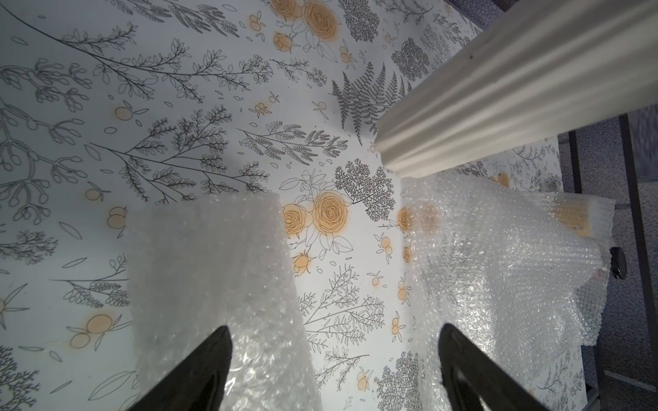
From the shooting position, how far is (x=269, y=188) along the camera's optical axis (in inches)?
8.04

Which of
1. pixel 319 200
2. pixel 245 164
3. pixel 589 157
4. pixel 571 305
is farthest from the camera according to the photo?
pixel 589 157

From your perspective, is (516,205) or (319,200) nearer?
(319,200)

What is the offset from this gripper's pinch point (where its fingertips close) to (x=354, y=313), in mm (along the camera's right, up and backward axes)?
(23, -54, -140)

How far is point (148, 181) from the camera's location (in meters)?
0.163

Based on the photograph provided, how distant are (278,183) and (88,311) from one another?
146 mm

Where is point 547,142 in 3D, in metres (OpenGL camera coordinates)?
(0.492, 0.133, -0.527)

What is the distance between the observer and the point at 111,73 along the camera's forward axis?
0.158 metres

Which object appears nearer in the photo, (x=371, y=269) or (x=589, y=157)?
(x=371, y=269)

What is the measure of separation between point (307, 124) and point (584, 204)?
1.832 feet

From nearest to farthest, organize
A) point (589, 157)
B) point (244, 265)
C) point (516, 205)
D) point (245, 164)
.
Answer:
1. point (244, 265)
2. point (245, 164)
3. point (516, 205)
4. point (589, 157)

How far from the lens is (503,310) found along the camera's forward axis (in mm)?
351

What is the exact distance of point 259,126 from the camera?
8.06 inches

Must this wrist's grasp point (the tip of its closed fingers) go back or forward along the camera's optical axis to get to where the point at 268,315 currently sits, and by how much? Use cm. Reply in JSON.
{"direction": "forward", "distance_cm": 3.3}

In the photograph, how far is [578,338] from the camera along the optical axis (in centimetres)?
47.9

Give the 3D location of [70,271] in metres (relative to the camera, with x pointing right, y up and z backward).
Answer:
(-0.159, -0.038, -0.140)

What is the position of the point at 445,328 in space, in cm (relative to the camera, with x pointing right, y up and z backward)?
(4.5, -4.6, -9.1)

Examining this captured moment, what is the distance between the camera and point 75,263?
14.1cm

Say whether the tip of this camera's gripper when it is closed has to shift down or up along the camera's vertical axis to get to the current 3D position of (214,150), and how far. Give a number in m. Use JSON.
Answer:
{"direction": "up", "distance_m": 0.091}

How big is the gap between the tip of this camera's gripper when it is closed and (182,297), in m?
0.072

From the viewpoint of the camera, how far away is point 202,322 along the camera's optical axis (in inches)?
4.28

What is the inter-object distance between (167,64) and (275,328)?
0.637 ft

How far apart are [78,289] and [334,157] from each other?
0.685 feet

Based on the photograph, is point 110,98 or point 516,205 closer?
point 110,98

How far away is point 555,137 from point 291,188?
0.677 metres

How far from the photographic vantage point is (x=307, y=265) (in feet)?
0.708

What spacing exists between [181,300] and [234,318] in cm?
2.5
